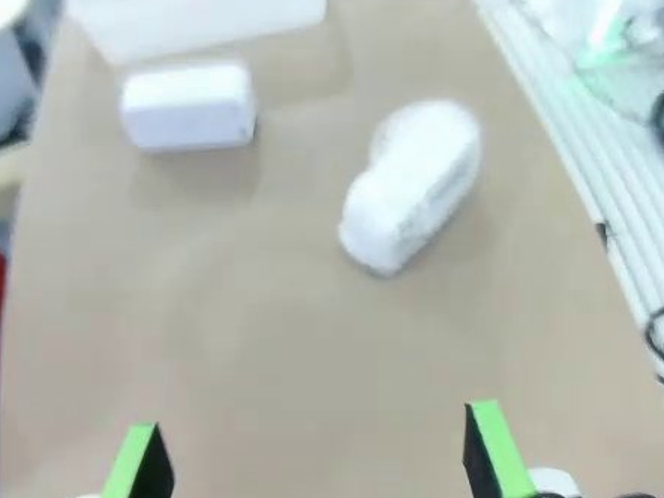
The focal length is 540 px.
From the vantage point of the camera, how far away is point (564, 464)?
1.273 ft

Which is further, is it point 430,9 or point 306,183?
point 430,9

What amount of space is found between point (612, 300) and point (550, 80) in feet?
1.502

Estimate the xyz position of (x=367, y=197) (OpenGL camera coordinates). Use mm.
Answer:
(29, 41, -433)

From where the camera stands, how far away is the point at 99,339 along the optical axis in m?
0.467

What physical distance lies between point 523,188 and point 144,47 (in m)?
0.478

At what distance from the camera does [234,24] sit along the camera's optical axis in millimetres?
625

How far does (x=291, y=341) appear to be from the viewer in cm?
45.6

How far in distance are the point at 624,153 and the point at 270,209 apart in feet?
1.727

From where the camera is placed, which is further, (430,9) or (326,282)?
(430,9)

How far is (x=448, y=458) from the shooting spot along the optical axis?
39.9 centimetres

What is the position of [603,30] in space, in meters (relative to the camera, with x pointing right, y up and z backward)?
(0.447, 0.361, -0.773)

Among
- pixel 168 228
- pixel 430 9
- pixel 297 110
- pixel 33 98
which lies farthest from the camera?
pixel 33 98

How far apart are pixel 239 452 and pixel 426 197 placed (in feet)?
0.831

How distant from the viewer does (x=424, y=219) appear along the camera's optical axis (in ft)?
1.408

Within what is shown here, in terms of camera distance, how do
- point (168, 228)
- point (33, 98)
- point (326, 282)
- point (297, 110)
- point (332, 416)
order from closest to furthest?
point (332, 416) → point (326, 282) → point (168, 228) → point (297, 110) → point (33, 98)

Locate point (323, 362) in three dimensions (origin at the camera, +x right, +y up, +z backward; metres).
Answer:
(-0.007, -0.094, -0.446)

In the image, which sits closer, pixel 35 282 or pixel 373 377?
pixel 373 377

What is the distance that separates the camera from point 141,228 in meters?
0.525

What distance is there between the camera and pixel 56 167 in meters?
0.578

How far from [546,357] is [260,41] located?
498mm

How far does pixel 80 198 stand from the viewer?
551mm

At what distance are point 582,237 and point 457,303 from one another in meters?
0.148
